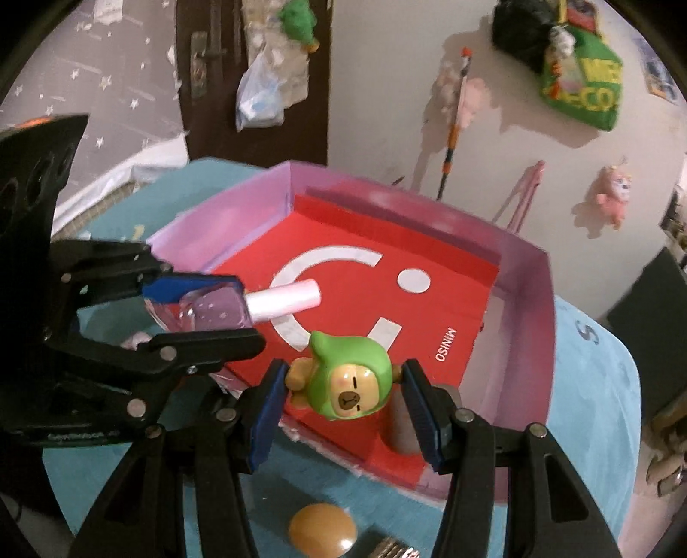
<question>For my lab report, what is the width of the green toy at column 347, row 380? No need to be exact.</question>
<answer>4 cm.</answer>
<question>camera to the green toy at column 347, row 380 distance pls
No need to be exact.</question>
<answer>10 cm.</answer>
